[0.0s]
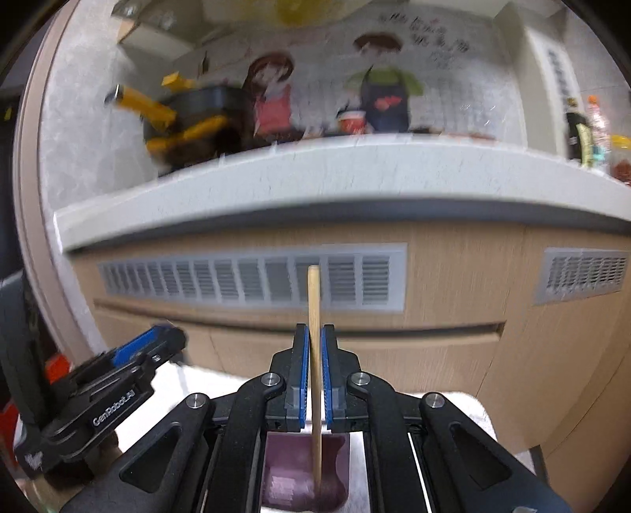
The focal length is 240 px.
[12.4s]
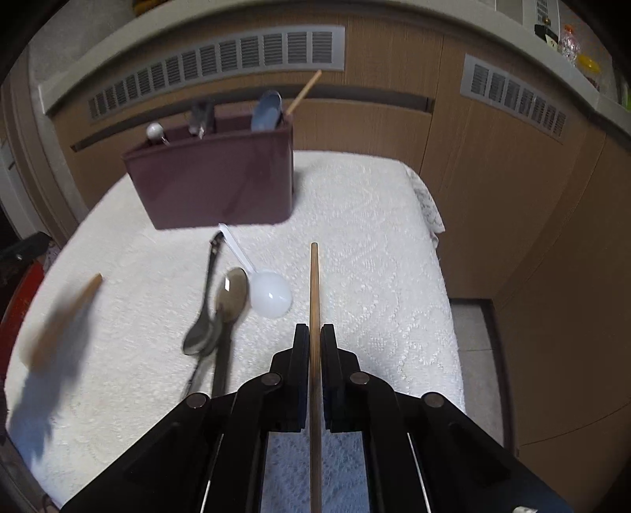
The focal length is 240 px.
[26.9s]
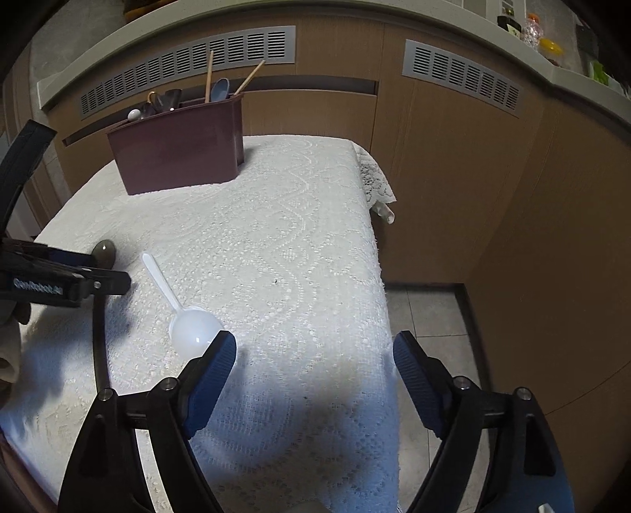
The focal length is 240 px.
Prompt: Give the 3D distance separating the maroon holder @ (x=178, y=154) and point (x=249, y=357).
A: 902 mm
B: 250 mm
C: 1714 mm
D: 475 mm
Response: B

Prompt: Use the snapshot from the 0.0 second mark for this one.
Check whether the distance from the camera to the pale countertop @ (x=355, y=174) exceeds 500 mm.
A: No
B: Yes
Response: A

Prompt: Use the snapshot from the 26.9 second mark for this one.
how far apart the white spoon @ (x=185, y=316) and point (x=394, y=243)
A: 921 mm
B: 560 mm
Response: B

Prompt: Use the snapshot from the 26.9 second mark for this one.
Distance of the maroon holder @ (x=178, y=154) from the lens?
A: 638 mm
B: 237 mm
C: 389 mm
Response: B

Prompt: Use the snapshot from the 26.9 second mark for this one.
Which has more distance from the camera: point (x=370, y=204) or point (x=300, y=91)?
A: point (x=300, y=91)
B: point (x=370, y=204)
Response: B

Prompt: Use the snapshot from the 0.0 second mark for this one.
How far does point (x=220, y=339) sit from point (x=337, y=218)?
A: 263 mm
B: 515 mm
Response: A

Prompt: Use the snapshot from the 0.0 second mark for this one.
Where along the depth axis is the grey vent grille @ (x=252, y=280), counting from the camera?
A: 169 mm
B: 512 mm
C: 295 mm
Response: C

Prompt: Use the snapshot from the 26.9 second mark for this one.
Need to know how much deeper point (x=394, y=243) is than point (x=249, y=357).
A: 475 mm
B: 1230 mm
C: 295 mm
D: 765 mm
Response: A

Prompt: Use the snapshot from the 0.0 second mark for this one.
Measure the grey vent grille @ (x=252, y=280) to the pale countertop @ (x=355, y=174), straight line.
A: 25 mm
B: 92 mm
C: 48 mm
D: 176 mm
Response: D

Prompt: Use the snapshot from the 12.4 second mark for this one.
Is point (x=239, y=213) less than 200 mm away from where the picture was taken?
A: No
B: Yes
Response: A

